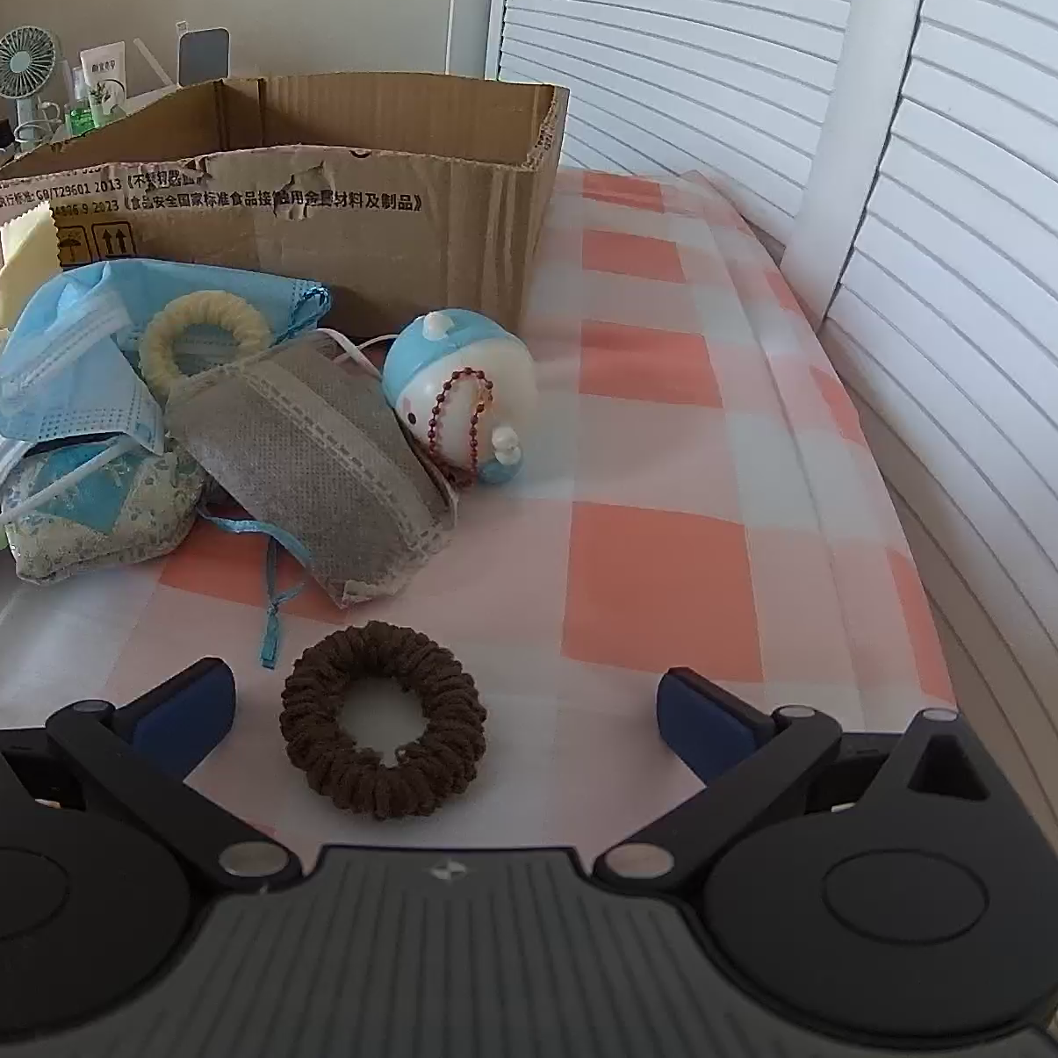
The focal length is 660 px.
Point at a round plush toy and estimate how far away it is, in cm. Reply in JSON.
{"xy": [458, 377], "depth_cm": 17.5}
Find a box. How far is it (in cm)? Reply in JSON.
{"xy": [405, 191], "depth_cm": 19.6}
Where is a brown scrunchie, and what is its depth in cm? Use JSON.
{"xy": [434, 766], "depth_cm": 12.5}
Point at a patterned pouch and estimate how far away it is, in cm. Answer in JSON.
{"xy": [131, 508], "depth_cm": 16.2}
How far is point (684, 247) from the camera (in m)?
0.34
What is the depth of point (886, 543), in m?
0.19
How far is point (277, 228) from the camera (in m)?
0.21
